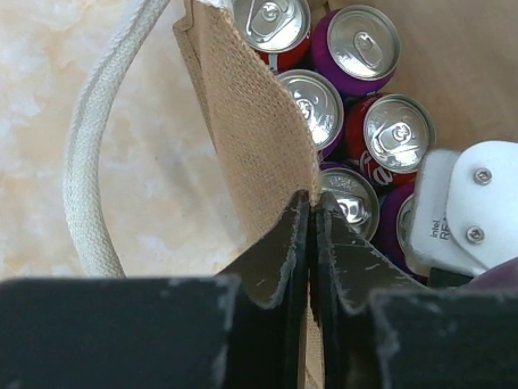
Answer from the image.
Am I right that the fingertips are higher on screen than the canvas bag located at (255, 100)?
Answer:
No.
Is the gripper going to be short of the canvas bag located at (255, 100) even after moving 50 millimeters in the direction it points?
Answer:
No.
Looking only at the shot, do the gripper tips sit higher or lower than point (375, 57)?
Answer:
Lower.
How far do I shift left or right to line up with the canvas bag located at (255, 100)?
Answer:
20 millimeters to the left.
